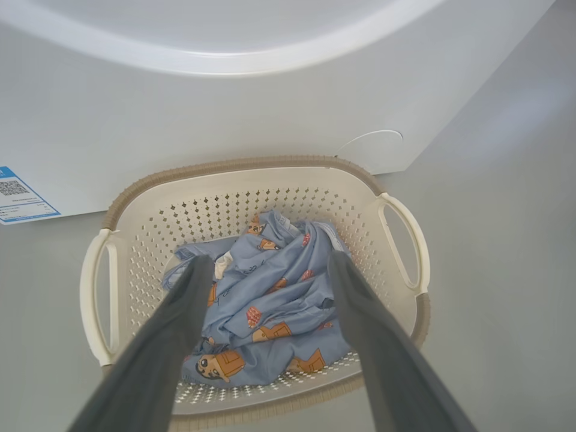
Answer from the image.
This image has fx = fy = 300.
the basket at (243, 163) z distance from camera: 31.9cm.
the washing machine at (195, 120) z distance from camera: 27.9cm.
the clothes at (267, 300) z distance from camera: 34.1cm.
